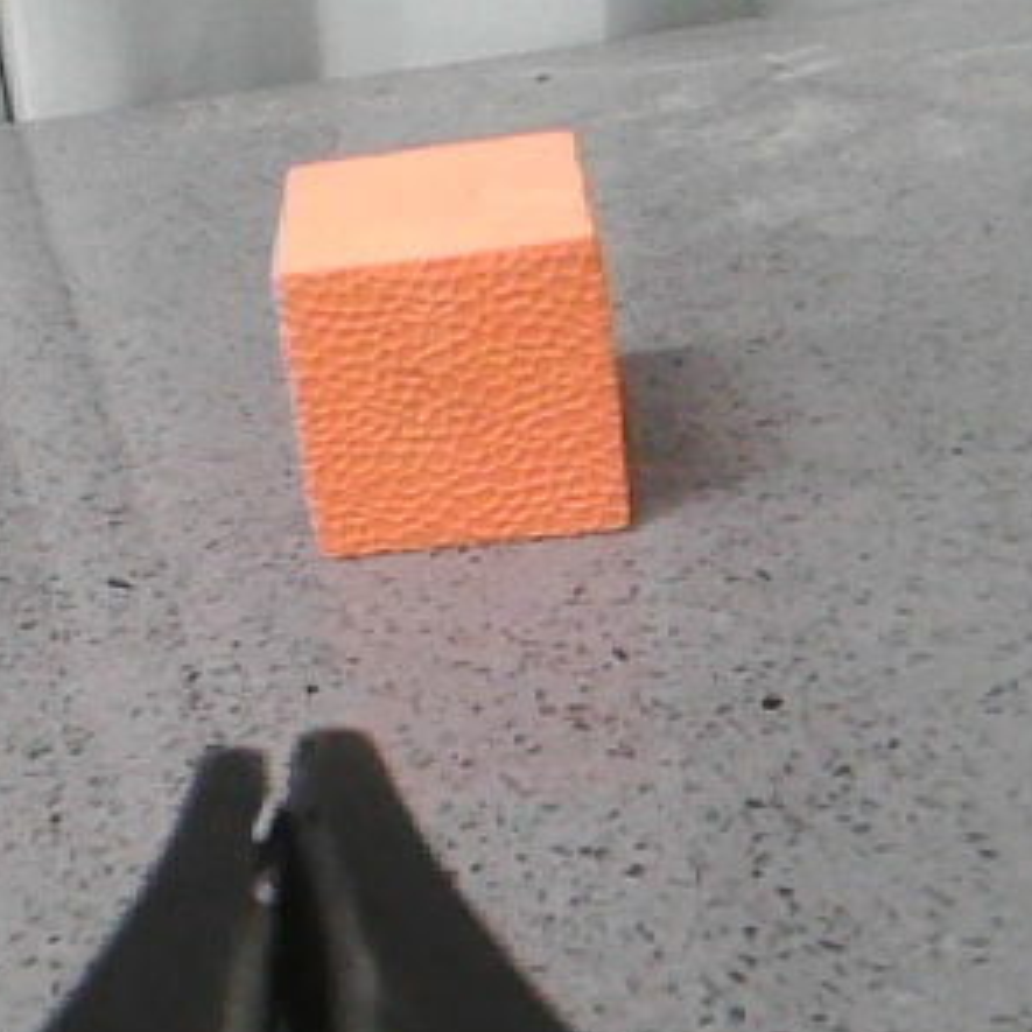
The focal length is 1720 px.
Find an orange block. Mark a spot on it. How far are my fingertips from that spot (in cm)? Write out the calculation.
Where the fingertips would meet: pixel (323, 872), depth ≈ 11.7 cm
Orange block: pixel (442, 285), depth ≈ 30.3 cm
Forward = object depth − fingertip depth = 30.3 − 11.7 = 18.6 cm
Right of the fingertips ≈ 2.6 cm
Down from the fingertips ≈ -5.2 cm
Distance = √(forward² + right² + down²) = √(18.6² + 2.6² + (-5.2)²) = 19.5 cm
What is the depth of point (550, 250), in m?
0.299
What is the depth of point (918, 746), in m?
0.255
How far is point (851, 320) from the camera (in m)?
0.390
